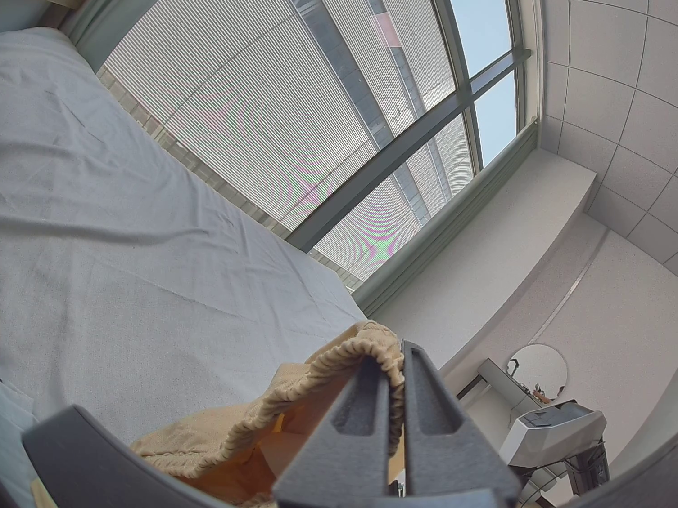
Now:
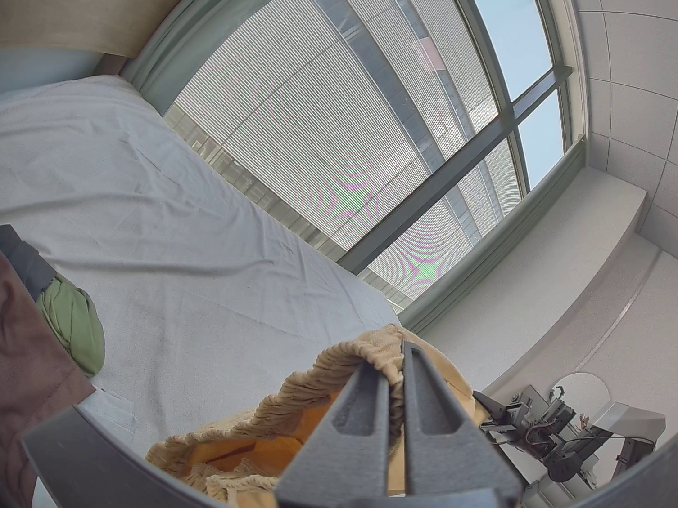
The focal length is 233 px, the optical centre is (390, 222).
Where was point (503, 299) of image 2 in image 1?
[456, 277]
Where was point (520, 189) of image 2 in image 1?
[473, 168]
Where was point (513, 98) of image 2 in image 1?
[471, 75]
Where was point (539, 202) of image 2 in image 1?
[489, 183]
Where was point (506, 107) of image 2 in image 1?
[463, 83]
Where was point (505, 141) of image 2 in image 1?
[458, 119]
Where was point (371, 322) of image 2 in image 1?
[324, 300]
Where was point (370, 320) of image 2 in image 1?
[323, 299]
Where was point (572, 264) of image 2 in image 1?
[522, 242]
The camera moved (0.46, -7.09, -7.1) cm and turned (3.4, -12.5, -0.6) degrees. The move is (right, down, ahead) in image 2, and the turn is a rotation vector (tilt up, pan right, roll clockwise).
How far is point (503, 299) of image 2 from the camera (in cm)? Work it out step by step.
In image 1: (456, 277)
Lens distortion: too large to triangulate
Depth by eye ≈ 195.7 cm
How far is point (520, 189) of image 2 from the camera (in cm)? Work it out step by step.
In image 1: (473, 168)
Lens distortion: too large to triangulate
Depth by eye ≈ 213.3 cm
